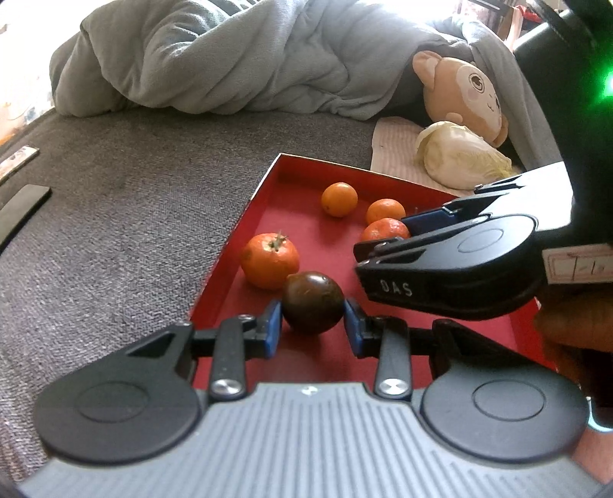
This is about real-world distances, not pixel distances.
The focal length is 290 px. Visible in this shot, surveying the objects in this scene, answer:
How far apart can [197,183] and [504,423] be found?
0.981 feet

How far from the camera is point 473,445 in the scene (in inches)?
1.46

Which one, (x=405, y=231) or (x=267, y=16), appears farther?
(x=267, y=16)

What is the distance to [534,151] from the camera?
0.411 meters

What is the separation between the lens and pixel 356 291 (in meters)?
0.200

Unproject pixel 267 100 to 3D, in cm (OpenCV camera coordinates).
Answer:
(-6.8, -21.4, 40.8)

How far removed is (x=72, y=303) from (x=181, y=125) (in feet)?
1.006

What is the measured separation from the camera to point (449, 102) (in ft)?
1.248

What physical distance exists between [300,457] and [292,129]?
0.406 metres

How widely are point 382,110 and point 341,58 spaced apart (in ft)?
0.408

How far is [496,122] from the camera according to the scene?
15.19 inches

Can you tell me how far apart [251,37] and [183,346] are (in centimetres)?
38.7

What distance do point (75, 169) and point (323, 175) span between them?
321 millimetres

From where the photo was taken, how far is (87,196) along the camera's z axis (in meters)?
0.235

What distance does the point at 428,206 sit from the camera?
276 millimetres

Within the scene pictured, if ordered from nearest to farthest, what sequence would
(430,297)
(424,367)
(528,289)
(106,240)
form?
(528,289)
(430,297)
(424,367)
(106,240)

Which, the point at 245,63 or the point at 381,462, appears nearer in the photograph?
the point at 381,462

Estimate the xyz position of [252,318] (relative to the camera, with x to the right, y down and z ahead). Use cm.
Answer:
(-2.4, 3.3, 11.1)

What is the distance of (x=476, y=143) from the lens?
31.0 centimetres

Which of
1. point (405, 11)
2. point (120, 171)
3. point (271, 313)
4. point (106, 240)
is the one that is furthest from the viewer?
point (405, 11)

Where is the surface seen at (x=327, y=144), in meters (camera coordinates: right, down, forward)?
(0.022, -0.126, 0.374)

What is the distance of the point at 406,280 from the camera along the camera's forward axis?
0.100m

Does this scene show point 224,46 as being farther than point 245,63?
No
